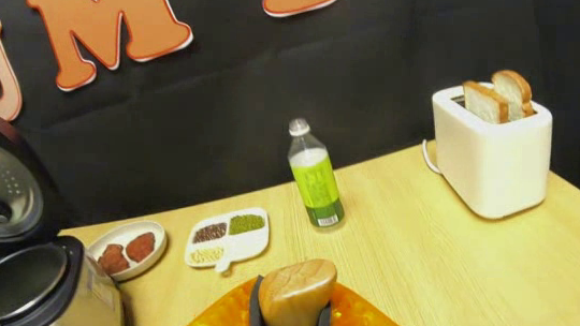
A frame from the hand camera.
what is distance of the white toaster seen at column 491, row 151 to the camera 362 millimeters.
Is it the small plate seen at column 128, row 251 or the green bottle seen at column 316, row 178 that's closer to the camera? The green bottle.
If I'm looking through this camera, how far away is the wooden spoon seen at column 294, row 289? 110 millimeters.
